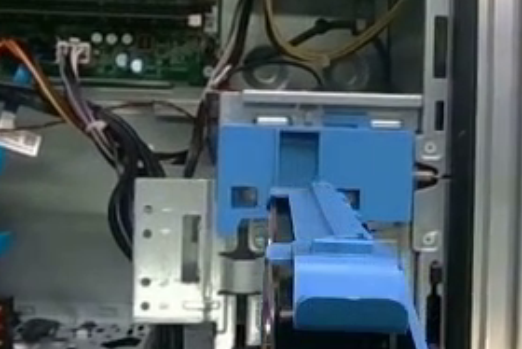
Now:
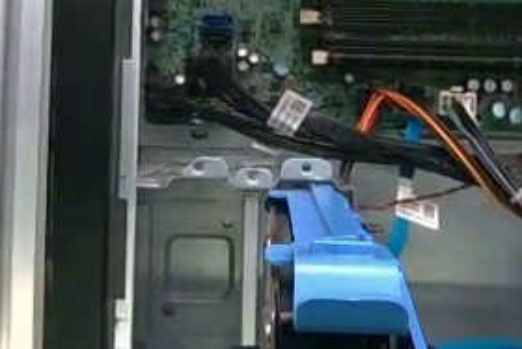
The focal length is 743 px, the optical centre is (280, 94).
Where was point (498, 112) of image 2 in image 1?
[120, 62]
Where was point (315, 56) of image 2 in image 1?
out of view
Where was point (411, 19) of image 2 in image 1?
out of view
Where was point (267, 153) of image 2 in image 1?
out of view
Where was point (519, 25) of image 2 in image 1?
out of view
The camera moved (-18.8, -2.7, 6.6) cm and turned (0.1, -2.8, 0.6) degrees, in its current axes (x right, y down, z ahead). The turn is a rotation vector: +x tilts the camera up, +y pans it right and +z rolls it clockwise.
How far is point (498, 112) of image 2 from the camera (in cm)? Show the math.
Same point in image 1: (120, 62)
Lens distortion: small
Corrected for the turn = (120, 62) rotated by (-0.1, 2.8, -0.6) degrees = (157, 65)
Shift in x = 157 - 498 = -341 px
Pixels from centre = 157 - 280 = -123 px
Depth = (focal length * move right - pixels from centre * move ahead) / shift = (743 * (-18.8) - (-123) * 6.6) / (-341) = (-13968.4 - (-811.8)) / (-341) = -13156.6 / (-341) = 38.6 cm
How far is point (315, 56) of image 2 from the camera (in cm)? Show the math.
Same point in image 1: out of view, so can't triangulate
Estimated depth ≈ 36.9 cm
